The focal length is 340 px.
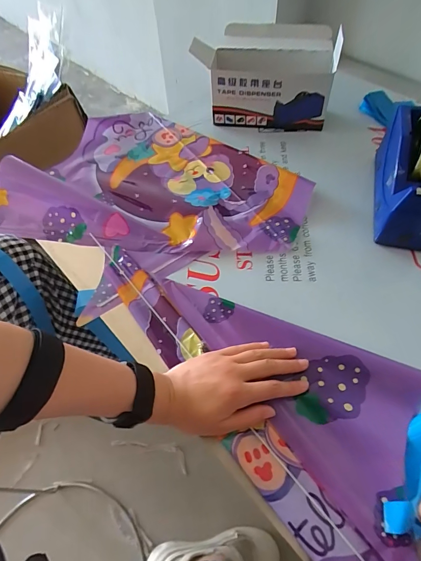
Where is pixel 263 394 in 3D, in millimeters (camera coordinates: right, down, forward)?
(56, 121, 365)

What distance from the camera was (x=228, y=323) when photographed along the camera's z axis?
1.435 feet

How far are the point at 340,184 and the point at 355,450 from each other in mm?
412

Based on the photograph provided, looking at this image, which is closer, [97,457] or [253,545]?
[253,545]

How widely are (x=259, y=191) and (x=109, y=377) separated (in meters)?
0.384

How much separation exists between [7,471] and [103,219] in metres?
0.639

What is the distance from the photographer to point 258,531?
68.2 cm

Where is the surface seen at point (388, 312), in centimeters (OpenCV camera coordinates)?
(27.3, 5.0, 52.7)

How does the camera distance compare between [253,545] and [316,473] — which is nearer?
[316,473]

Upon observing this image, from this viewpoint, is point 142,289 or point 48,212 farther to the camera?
point 48,212

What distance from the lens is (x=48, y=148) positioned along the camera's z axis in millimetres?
954

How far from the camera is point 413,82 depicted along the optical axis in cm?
71.2

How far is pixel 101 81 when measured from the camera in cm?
177.9

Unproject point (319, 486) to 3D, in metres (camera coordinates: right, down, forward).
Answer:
(0.107, 0.202, 0.336)

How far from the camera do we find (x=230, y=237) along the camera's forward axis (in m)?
0.504

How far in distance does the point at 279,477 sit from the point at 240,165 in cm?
46.8

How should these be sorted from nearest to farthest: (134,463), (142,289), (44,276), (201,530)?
1. (142,289)
2. (44,276)
3. (201,530)
4. (134,463)

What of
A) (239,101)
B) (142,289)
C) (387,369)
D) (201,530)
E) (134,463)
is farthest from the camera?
(134,463)

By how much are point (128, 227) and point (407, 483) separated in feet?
1.519

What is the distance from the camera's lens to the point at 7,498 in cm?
72.3

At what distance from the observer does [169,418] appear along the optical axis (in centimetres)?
35.5

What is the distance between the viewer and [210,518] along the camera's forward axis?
2.315ft

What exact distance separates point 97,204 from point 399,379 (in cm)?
47.6
